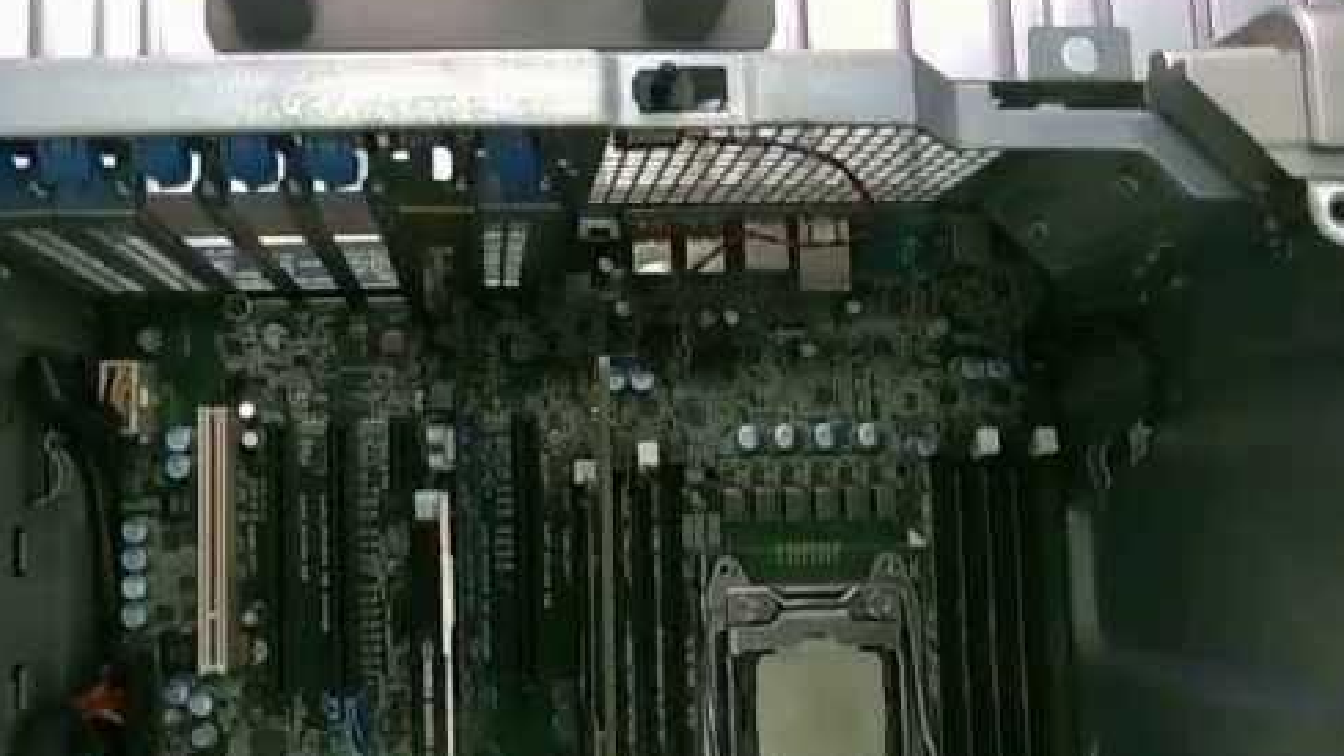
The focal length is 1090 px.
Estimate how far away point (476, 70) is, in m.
0.224
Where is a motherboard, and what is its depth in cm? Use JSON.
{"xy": [529, 586], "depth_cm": 35.9}
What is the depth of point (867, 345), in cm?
37.9
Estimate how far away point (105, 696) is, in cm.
32.6
